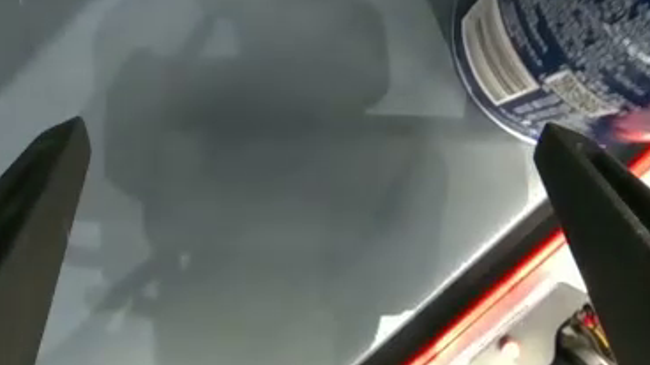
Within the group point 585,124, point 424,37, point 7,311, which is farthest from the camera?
point 424,37

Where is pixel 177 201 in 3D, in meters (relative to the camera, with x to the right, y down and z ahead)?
(-0.044, 0.006, 0.172)

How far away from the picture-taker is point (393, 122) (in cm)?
16.8

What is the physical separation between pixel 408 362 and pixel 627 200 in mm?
86

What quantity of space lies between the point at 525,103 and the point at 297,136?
6.3 centimetres

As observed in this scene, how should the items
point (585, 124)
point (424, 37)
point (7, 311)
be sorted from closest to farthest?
point (7, 311) → point (585, 124) → point (424, 37)

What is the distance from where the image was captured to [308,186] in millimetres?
170

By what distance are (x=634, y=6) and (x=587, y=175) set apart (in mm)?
32

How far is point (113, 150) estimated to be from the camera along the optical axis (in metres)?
0.173

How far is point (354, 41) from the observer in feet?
0.553

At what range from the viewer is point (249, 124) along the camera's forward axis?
17.0 centimetres

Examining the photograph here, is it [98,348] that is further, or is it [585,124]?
[98,348]

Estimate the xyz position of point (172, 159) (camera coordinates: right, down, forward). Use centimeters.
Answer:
(-4.6, -0.7, 17.2)

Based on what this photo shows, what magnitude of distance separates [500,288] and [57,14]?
0.156m

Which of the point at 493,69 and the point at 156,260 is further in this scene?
the point at 156,260

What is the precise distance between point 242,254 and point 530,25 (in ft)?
0.325

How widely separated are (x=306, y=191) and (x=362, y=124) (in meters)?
0.025

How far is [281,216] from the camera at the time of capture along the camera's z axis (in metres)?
0.170

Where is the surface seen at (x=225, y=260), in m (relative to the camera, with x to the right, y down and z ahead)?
(-0.030, 0.023, 0.171)

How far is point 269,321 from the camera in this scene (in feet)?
0.558

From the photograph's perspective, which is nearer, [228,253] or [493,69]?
[493,69]

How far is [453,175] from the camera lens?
0.548ft

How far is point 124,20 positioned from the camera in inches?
6.79
